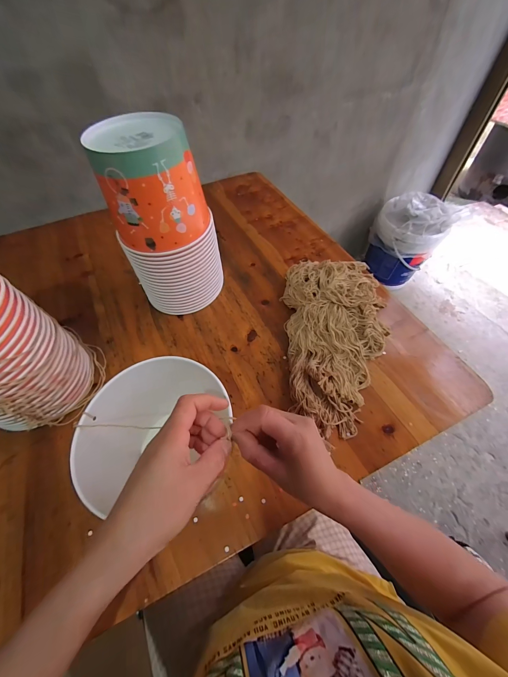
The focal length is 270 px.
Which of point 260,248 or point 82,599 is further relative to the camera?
point 260,248

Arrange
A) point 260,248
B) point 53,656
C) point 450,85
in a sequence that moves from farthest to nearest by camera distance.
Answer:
1. point 450,85
2. point 260,248
3. point 53,656

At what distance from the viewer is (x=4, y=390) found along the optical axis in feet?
1.104

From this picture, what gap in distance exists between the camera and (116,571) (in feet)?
0.585

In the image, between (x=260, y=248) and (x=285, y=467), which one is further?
(x=260, y=248)

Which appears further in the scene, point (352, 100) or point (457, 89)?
point (457, 89)

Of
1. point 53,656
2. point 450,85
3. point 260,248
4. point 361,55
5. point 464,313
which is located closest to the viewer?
point 53,656

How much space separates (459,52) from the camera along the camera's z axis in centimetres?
93.8

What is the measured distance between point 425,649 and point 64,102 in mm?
1014

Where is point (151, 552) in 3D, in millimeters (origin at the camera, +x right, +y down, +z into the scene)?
(-72, 150, 188)

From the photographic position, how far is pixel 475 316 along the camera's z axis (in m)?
1.306

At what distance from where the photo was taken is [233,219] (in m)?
0.709

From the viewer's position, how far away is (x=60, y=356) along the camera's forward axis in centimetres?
39.8

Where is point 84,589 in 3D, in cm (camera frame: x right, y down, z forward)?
(-11.0, 16.3, 17.4)

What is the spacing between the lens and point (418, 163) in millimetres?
1230

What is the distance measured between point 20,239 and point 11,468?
1.938ft

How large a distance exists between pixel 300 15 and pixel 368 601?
1185 millimetres

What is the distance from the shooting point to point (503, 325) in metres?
1.268

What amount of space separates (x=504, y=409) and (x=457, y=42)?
134.5 centimetres

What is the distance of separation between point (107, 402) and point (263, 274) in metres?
0.402

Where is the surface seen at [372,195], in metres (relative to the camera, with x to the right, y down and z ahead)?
(0.553, -0.670, 1.249)

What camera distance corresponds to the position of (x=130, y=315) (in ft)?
1.763

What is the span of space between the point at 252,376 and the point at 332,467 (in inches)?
8.16
